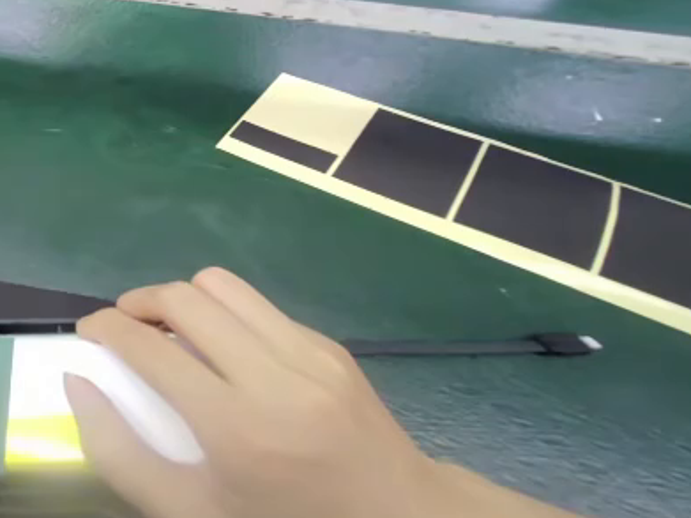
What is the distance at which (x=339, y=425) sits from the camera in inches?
7.77

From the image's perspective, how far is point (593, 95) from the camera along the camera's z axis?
1.535 feet

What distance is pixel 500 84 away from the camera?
0.444m

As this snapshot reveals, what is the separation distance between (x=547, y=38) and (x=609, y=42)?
4.2 cm

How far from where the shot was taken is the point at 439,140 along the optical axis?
399 millimetres

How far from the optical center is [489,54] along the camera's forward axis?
18.07 inches

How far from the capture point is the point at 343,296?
32.4 centimetres

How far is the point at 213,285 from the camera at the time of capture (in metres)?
0.210

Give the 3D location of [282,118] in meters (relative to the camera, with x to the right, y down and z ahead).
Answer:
(-0.027, -0.111, 0.365)

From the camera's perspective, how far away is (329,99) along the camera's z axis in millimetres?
385

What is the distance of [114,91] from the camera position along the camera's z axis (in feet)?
1.085

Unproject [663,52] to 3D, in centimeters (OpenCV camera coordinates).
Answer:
(21.2, -20.2, 52.1)

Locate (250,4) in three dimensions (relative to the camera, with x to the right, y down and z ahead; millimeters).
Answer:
(-49, -255, 419)
